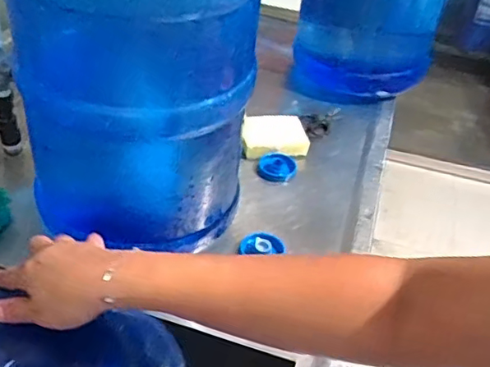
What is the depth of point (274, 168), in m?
0.853
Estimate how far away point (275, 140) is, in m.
0.878
